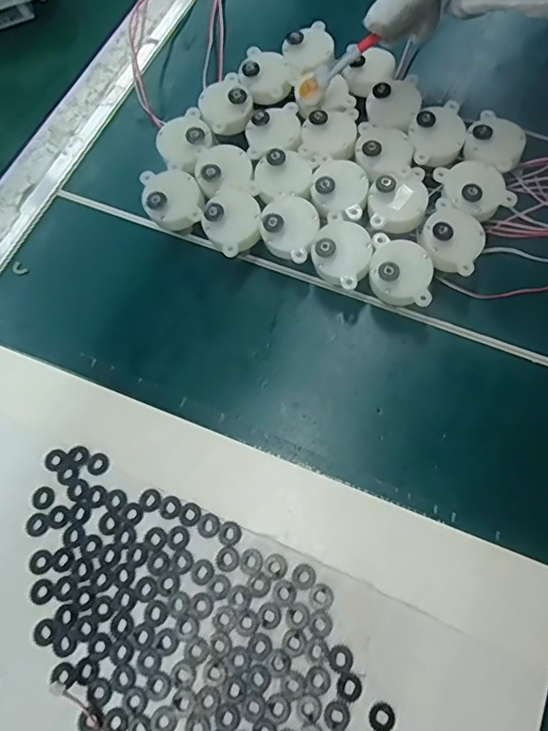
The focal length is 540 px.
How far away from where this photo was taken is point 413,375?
271mm

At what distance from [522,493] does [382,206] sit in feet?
0.521

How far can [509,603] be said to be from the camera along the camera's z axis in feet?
0.767

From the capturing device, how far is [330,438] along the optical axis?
10.63 inches

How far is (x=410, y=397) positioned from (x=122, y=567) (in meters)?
0.157

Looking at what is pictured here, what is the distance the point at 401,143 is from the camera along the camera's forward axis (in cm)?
28.7

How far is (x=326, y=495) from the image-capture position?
26.0cm

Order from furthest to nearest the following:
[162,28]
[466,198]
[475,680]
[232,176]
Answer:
[162,28] > [232,176] > [466,198] > [475,680]

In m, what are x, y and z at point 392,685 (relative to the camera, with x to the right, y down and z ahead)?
(0.051, 0.133, 0.231)

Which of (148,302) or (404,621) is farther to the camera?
(148,302)

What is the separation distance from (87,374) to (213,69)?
0.214m

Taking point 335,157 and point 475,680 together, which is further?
point 335,157

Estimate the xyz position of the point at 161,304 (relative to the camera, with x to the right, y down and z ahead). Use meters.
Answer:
(-0.062, -0.035, 0.307)

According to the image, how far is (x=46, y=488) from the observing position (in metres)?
0.283

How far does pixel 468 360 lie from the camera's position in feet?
0.886

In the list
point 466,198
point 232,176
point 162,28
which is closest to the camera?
point 466,198

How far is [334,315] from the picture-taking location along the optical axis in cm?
28.9

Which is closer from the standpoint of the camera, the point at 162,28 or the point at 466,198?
the point at 466,198

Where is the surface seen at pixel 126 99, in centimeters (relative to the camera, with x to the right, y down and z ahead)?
(-9.8, -17.9, 36.0)

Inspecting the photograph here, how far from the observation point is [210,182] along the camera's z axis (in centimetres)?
29.6

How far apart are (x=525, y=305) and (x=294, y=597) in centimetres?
18.5

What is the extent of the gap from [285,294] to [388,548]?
14.0 cm

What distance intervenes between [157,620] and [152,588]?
1.4cm
